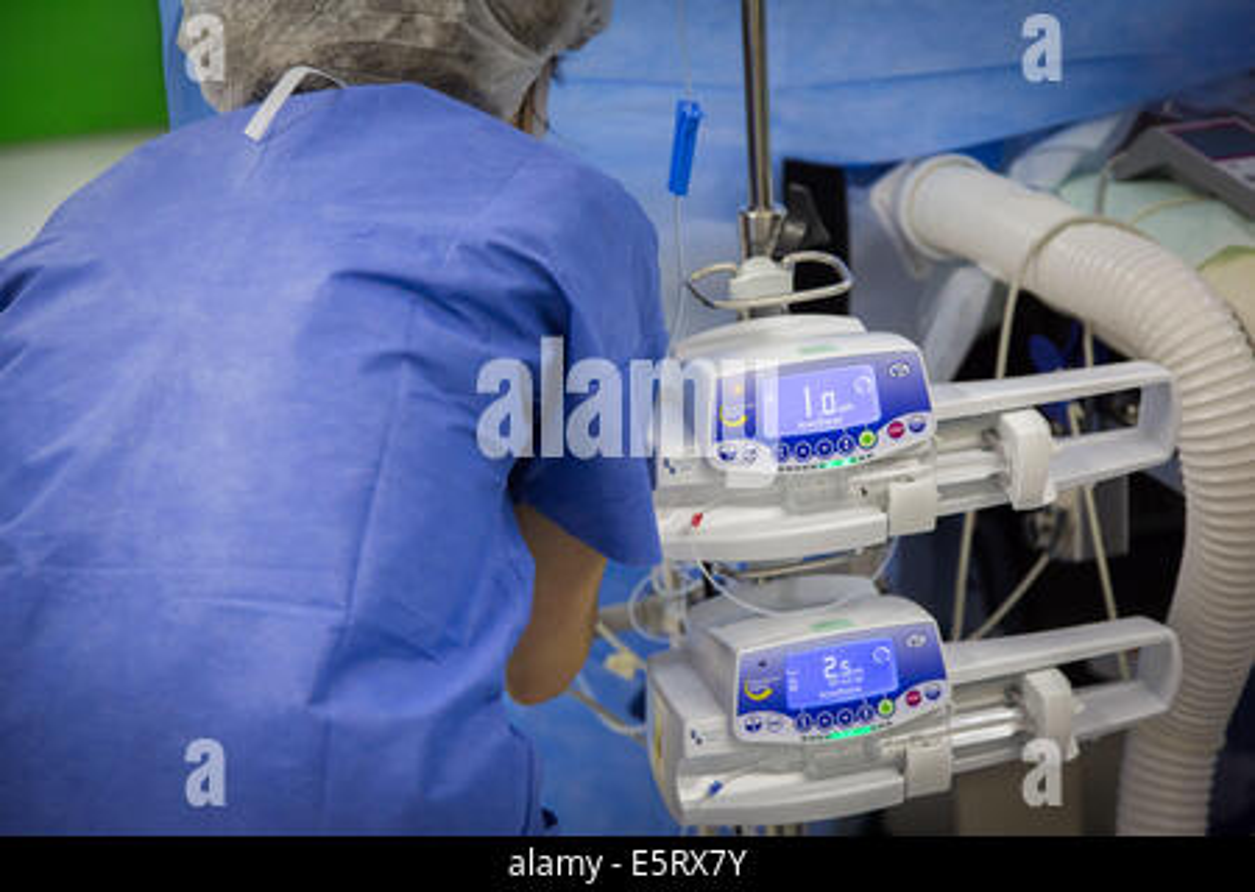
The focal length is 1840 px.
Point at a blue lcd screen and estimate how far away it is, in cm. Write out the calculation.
Pixel: (840, 673)
Opposite edges: (785, 684), (896, 662)
Size in the image = √((896 - 785)² + (684 - 662)²) = 113 px
Actual size ≈ 7.0 cm
Distance = focal length · actual size / size in the image = 1840 · 7.0 / 113 = 114.0 cm
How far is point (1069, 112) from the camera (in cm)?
139.4
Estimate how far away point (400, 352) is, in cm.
93.2
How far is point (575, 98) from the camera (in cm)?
134.2
